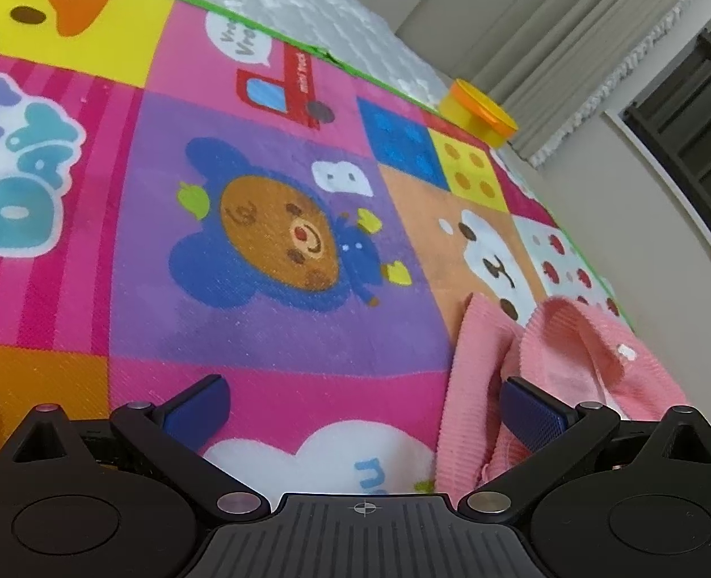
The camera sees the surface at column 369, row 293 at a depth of 249 millimetres.
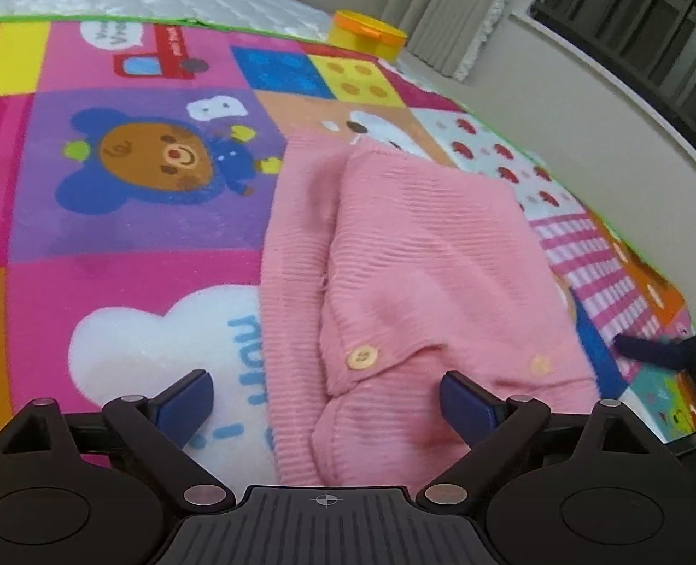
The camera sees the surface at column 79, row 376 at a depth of 131 millimetres.
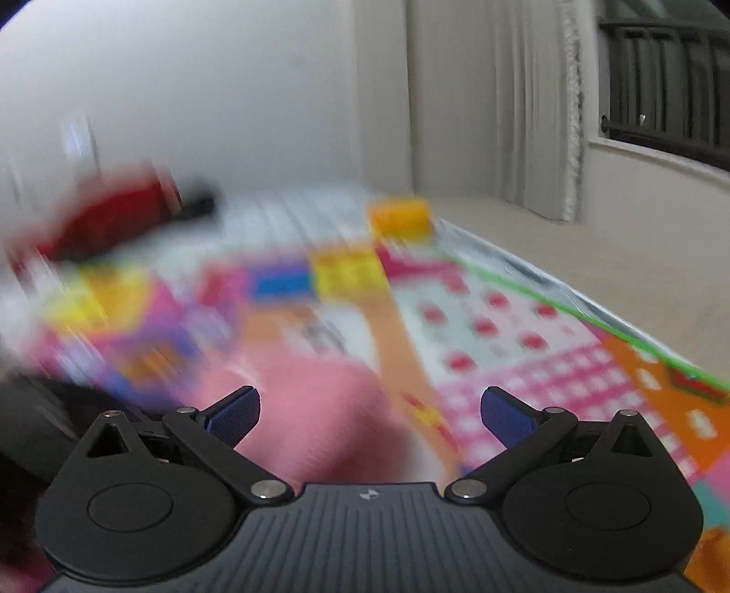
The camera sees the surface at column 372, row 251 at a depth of 520 millimetres.
